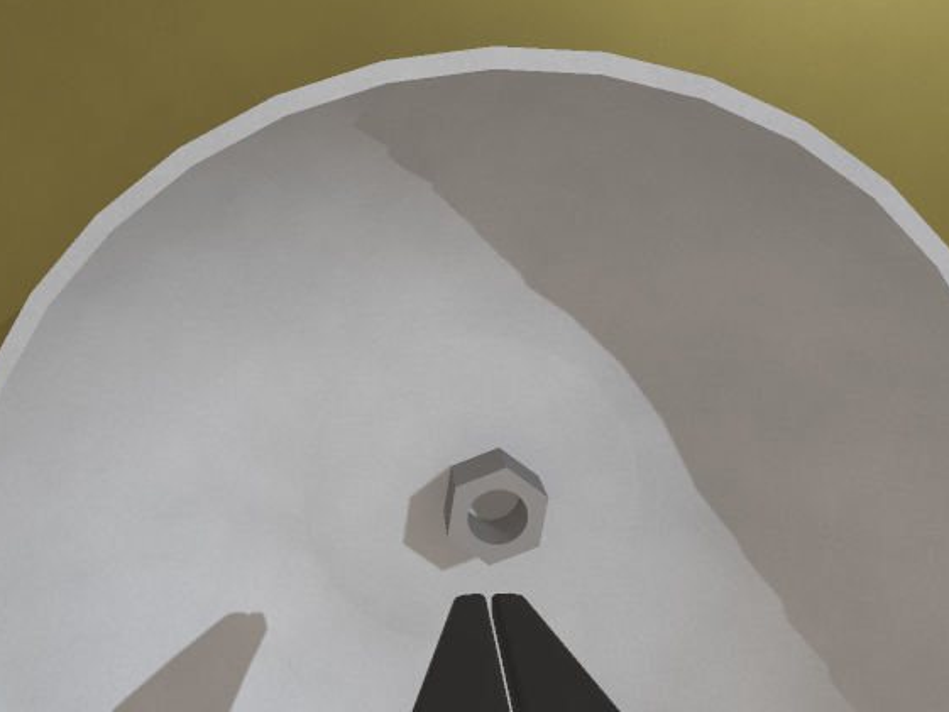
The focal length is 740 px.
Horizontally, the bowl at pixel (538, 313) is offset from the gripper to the right.
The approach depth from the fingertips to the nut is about 49 millimetres.
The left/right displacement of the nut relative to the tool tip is 10 millimetres to the right.
